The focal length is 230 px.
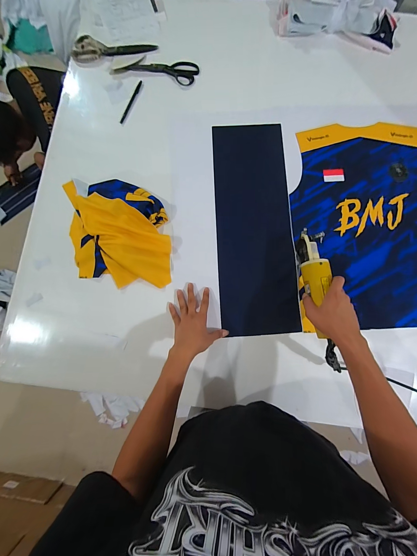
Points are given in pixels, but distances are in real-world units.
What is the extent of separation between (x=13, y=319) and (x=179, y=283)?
406mm

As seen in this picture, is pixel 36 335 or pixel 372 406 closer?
pixel 372 406

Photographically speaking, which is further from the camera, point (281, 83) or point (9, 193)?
point (9, 193)

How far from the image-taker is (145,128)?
0.657 meters

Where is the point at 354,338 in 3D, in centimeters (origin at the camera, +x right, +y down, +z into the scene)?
(26.5, 11.1, 41.8)

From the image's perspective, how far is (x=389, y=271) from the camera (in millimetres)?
595

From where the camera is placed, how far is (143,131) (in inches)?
25.80

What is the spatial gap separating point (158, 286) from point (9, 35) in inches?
93.08

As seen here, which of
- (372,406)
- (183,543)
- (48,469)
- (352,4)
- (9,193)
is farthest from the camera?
(9,193)

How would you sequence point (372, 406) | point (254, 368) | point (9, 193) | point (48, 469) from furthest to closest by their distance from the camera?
point (9, 193) > point (48, 469) > point (254, 368) > point (372, 406)

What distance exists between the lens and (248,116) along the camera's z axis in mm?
667

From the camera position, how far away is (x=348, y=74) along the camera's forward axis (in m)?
0.711

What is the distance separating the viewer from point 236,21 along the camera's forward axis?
2.273ft

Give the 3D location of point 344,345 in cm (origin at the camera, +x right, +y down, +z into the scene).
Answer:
(24.6, 12.2, 41.5)

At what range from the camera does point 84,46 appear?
26.76 inches

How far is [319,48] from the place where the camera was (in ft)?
2.281

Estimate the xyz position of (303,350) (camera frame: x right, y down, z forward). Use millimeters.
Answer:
(234, 177, 564)

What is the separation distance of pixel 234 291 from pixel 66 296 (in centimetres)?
43.3

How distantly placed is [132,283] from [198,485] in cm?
44.1

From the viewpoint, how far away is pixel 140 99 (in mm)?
669

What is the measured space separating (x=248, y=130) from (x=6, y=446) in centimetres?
185.6

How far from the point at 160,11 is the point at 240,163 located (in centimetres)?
56.4

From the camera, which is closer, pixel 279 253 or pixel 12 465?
pixel 279 253
